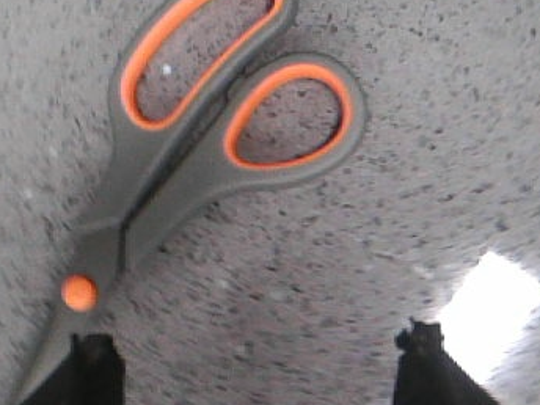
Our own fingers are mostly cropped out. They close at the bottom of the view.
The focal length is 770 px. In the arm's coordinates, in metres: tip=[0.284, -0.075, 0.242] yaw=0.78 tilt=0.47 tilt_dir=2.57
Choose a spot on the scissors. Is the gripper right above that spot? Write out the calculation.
Scissors: at (170, 171)
Spot straight below the gripper: (295, 319)
Gap right in the picture ≈ -0.042 m
Gap up in the picture ≈ 0.046 m
Picture right, in the arm's axes = (cos(yaw), sin(yaw)) = (cos(0.78), sin(0.78)) = (0.711, 0.703)
Picture up, in the arm's axes = (-sin(yaw), cos(yaw)) = (-0.703, 0.711)
Move = gap right × picture right + gap up × picture up = -0.042 × (0.711, 0.703) + 0.046 × (-0.703, 0.711) = (-0.062, 0.003) m
Goal = tip + move = (0.284, -0.075) + (-0.062, 0.003) = (0.222, -0.072) m
Distance to move = √((-0.062)² + 0.003²) = 0.062 m
Lined up (within 0.02 m)? 0.062 ≥ 0.02, so no
